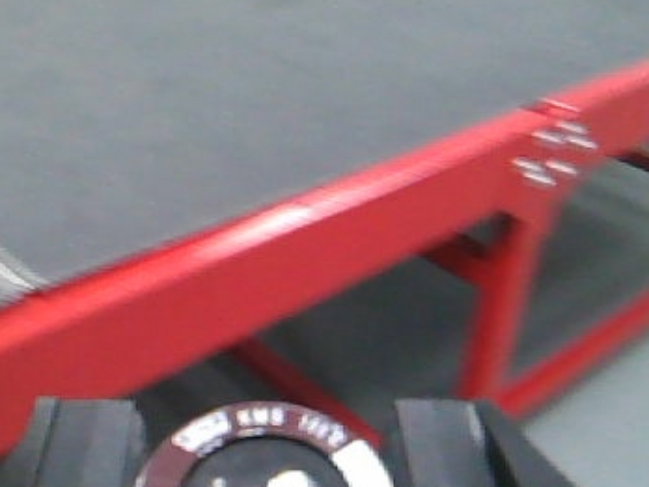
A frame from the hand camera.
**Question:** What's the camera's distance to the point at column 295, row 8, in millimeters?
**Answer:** It's roughly 1192 mm from the lens.

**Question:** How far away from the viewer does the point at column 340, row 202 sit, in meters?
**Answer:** Approximately 0.803 m.

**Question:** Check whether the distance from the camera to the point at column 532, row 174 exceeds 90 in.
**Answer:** no

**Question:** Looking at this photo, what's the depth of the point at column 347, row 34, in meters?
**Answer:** Close to 1.114 m.

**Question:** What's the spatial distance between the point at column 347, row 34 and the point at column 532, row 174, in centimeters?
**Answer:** I'd say 28.3 cm.

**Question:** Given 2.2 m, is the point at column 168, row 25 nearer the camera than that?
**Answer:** yes

